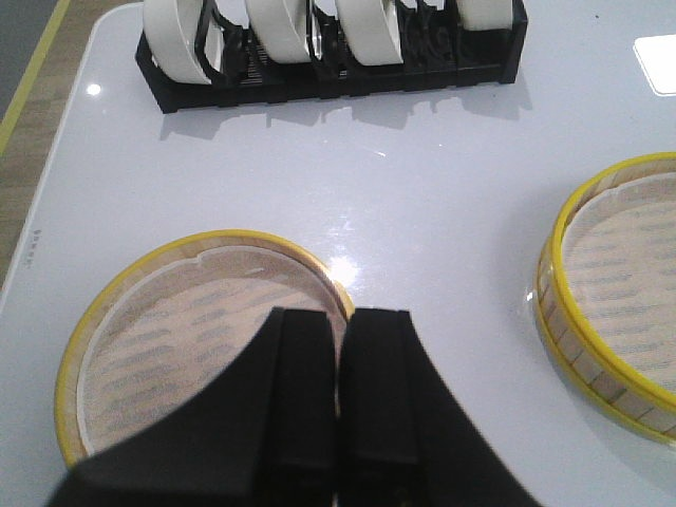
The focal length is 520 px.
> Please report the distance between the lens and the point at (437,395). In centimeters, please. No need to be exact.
9 centimeters.
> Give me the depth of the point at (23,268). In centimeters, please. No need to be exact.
51 centimeters.
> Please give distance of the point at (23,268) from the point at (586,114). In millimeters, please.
584 millimeters.
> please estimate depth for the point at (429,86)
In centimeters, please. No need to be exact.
58 centimeters.
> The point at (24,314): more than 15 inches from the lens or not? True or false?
True.
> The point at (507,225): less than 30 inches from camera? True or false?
True.
